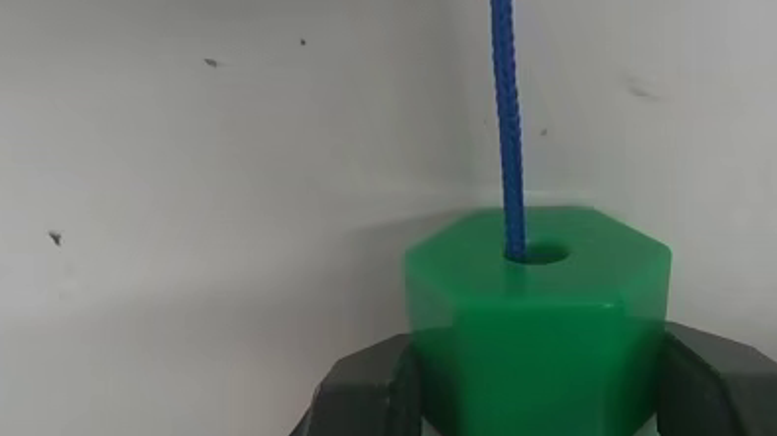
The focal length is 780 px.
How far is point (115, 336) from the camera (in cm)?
11.3
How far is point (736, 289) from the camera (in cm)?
10.4
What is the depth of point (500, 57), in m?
0.083
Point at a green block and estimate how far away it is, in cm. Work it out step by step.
Pixel: (536, 352)
Edge pixels: (421, 369), (654, 369)
Size in the image = 654 - 421 = 233 px
True size: about 2.7 cm
Depth = focal length * true size / size in the image = 780 * 2.7 / 233 = 9.0 cm
